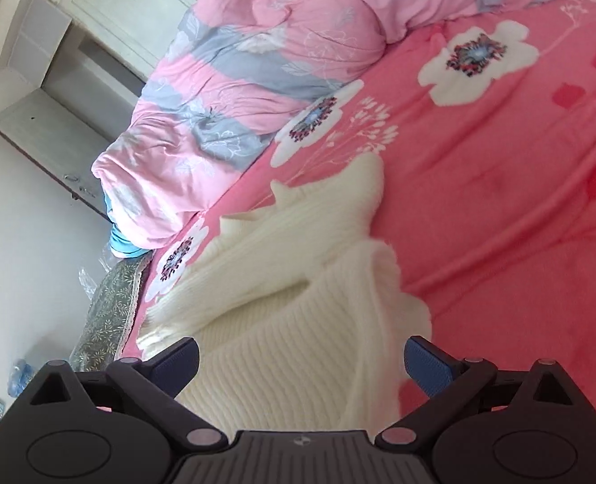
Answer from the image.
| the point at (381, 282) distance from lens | 20.6 cm. |
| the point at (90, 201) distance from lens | 217.8 cm. |
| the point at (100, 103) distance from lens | 275.1 cm. |
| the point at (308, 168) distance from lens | 58.1 cm. |
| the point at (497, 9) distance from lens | 45.5 cm. |
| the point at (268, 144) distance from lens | 80.8 cm. |
